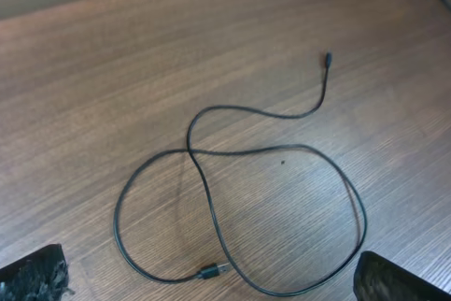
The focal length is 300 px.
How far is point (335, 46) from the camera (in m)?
0.461
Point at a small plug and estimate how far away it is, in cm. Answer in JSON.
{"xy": [210, 271], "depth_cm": 29.9}
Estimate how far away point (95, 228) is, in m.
0.298
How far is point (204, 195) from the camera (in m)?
0.335
